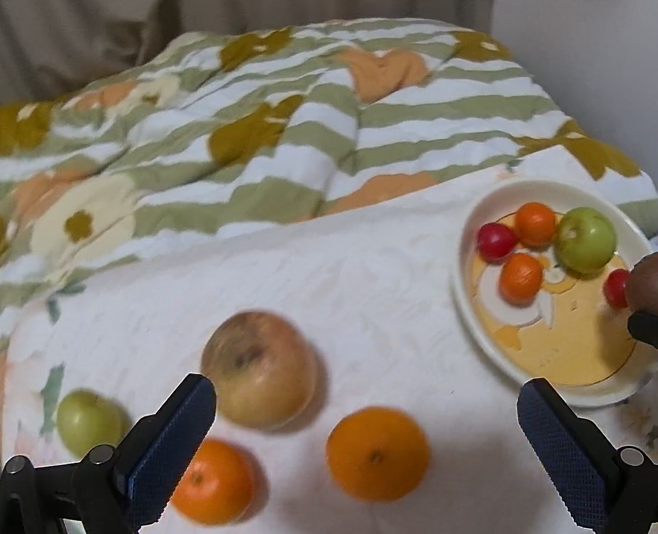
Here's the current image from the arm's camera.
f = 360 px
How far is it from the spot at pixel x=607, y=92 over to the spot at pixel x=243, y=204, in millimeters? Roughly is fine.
Roughly 878mm

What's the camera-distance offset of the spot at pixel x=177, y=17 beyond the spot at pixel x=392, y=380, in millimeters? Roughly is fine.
Roughly 704mm

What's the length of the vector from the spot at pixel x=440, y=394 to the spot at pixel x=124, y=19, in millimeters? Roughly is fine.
Roughly 1257mm

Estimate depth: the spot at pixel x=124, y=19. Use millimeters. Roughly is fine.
Roughly 786mm

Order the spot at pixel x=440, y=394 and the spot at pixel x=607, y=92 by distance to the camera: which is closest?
The spot at pixel x=440, y=394

